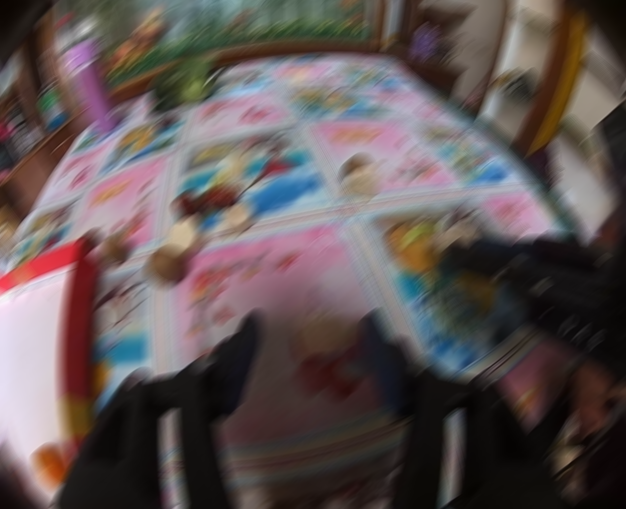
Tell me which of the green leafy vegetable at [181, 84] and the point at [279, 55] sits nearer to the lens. green leafy vegetable at [181, 84]
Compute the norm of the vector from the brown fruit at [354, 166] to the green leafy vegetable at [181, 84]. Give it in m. 0.326
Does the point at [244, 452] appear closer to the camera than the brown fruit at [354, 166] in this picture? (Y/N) Y
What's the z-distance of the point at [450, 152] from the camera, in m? 0.247
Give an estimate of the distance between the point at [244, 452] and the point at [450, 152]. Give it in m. 0.352
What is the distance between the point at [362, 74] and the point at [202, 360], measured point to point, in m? 0.564
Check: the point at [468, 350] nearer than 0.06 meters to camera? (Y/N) N
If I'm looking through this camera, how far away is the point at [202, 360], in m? 0.076
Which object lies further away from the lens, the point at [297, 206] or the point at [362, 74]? point at [362, 74]
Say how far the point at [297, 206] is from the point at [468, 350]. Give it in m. 0.159
